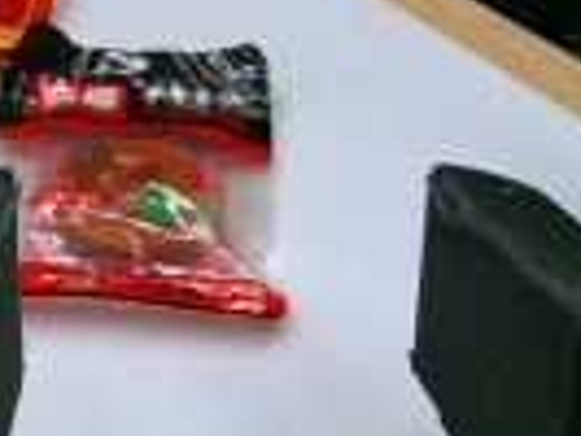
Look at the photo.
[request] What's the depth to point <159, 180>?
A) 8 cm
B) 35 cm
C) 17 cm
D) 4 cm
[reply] B) 35 cm
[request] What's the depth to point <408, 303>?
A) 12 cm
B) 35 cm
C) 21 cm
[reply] B) 35 cm
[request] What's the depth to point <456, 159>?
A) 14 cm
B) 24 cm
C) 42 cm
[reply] C) 42 cm
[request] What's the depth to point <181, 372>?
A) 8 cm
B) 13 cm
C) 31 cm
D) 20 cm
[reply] C) 31 cm
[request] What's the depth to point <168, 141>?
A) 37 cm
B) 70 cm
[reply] A) 37 cm
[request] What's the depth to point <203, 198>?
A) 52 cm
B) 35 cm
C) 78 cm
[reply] B) 35 cm
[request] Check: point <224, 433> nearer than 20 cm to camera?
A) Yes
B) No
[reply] B) No
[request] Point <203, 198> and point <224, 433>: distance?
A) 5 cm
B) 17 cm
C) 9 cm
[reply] C) 9 cm
